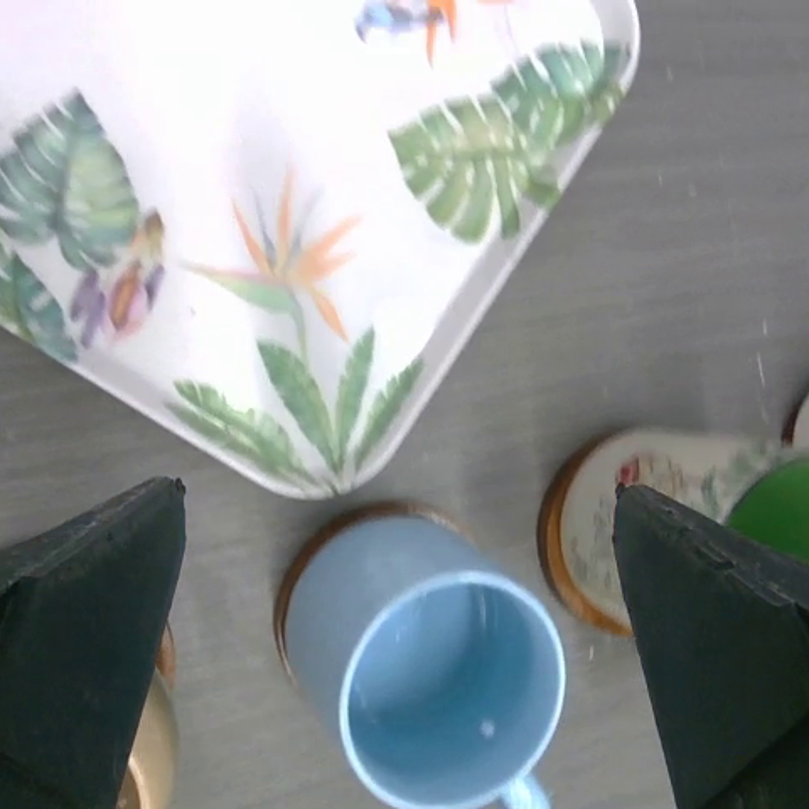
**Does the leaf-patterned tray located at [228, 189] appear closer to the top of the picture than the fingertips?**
yes

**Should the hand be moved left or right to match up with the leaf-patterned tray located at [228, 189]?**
left

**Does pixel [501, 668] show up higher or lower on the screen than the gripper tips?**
lower

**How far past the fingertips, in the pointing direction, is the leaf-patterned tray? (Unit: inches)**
7.7

